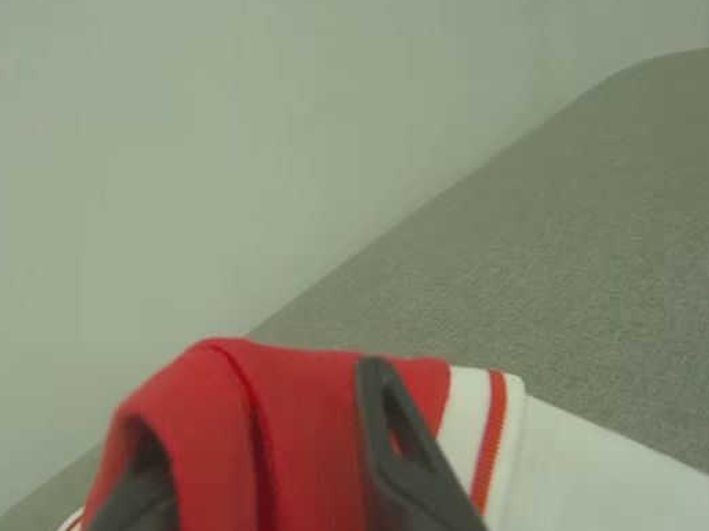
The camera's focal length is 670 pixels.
Q1. What distance is pixel [565, 93] from the camera at (inches)? Just the number.
A1. 27.1

Q2. Pixel [49, 320] or pixel [355, 139], which one's closer?
A2. pixel [49, 320]

Q3. Compute the depth of pixel [27, 449] in camera coordinates. In inches, please. Just the number.
A3. 15.9

Q4. What is the true 3D distance from pixel [49, 320] to pixel [565, 93] (inches)? Just the number.
A4. 20.7

Q5. How far does the camera sit from pixel [391, 14] (inches)? Just the number.
A5. 21.3

Q6. I need to know if pixel [8, 121] is closer than 10 inches to the camera.
A6. nope

